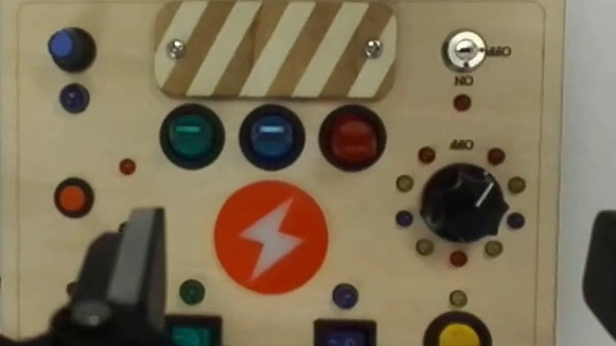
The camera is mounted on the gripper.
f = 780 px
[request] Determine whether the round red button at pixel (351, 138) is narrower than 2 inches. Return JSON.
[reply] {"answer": true}
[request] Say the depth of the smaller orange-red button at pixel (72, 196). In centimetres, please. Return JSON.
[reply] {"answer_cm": 27.4}
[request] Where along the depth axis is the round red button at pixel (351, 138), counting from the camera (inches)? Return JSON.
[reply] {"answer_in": 10.3}
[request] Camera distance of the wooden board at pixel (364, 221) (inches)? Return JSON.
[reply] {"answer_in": 10.6}
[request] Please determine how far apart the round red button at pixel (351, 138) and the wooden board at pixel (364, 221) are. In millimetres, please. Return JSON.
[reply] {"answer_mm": 30}
